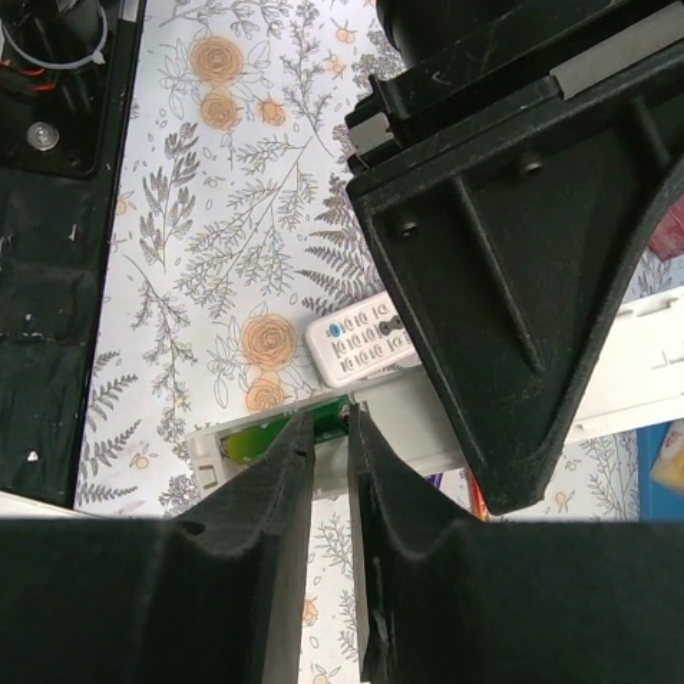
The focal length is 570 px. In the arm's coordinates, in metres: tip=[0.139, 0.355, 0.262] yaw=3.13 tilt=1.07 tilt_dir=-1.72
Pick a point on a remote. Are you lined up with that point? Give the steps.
Remote: pixel (666, 352)
Going straight down, the gripper lands at: (329, 423)
Error right in the picture ≈ 0.067 m
Error up in the picture ≈ 0.014 m
Picture right, in the arm's axes = (cos(yaw), sin(yaw)) = (cos(3.13), sin(3.13)) = (-1.000, 0.012)
Picture up, in the arm's axes = (-sin(yaw), cos(yaw)) = (-0.012, -1.000)
Move = error right × picture right + error up × picture up = 0.067 × (-1.000, 0.012) + 0.014 × (-0.012, -1.000) = (-0.067, -0.013) m
Target = tip + move = (0.139, 0.355) + (-0.067, -0.013) = (0.072, 0.342) m
Length of the move = √((-0.067)² + (-0.013)²) = 0.068 m
Lined up (within 0.02 m)? 0.068 ≥ 0.02, so no
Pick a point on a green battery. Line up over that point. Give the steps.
Green battery: pixel (253, 440)
Going straight down, the gripper lands at: (329, 423)
Error right in the picture ≈ -0.019 m
Error up in the picture ≈ -0.004 m
Picture right, in the arm's axes = (cos(yaw), sin(yaw)) = (cos(3.13), sin(3.13)) = (-1.000, 0.012)
Picture up, in the arm's axes = (-sin(yaw), cos(yaw)) = (-0.012, -1.000)
Move = error right × picture right + error up × picture up = -0.019 × (-1.000, 0.012) + (-0.004) × (-0.012, -1.000) = (0.019, 0.004) m
Target = tip + move = (0.139, 0.355) + (0.019, 0.004) = (0.158, 0.359) m
Length of the move = √(0.019² + 0.004²) = 0.019 m
Lined up before the move (within 0.02 m)? 0.019 < 0.02, so yes
